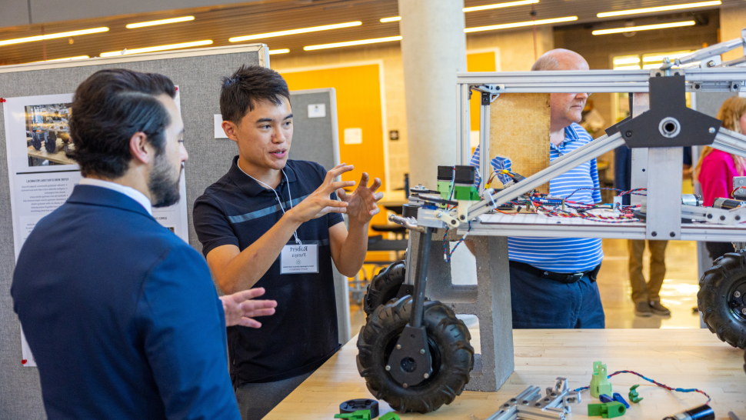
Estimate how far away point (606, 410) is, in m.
1.074
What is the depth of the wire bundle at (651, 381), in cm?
116.5
